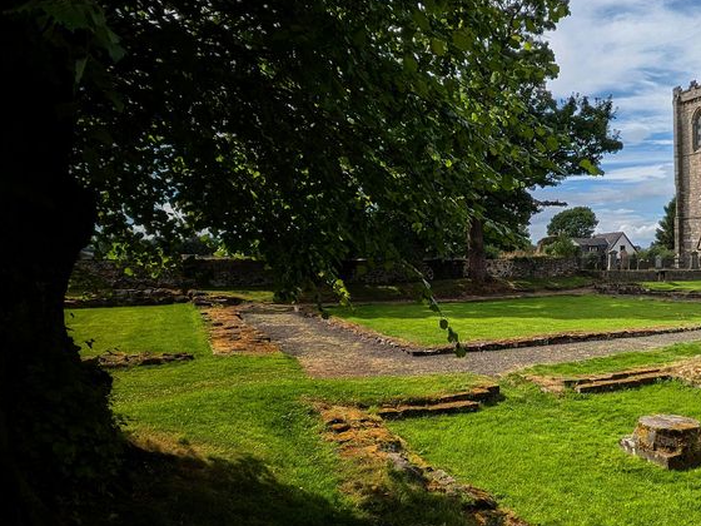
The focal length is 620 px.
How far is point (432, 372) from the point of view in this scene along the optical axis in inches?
528

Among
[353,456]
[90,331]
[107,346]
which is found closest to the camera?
[353,456]

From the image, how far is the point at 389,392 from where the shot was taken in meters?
11.3

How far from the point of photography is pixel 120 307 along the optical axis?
25.3m

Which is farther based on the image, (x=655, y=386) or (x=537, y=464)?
(x=655, y=386)

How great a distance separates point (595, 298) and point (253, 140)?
29.8m

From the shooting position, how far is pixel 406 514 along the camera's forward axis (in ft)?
19.6

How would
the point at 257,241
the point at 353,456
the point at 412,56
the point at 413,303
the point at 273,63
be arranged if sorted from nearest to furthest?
1. the point at 412,56
2. the point at 273,63
3. the point at 257,241
4. the point at 353,456
5. the point at 413,303

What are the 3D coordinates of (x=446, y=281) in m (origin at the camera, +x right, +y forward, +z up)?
(5.63, 35.71, -1.04)

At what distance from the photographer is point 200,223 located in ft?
21.7

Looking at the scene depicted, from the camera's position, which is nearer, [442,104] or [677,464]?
[442,104]

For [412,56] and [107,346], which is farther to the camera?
[107,346]

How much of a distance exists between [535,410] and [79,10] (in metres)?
9.12

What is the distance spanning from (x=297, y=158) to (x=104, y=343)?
12.9m

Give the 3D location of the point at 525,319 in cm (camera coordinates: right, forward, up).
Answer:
(647, 2233, -211)

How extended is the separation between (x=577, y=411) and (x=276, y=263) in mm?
6360

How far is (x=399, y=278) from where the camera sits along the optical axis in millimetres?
35327

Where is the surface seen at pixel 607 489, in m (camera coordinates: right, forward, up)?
(2.95, 6.82, -2.60)

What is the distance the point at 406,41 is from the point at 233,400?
7.49 meters

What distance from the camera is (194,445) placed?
7988 mm

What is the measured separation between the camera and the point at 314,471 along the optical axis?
7.36 metres

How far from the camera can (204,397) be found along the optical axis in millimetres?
10645

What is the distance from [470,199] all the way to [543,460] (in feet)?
13.3
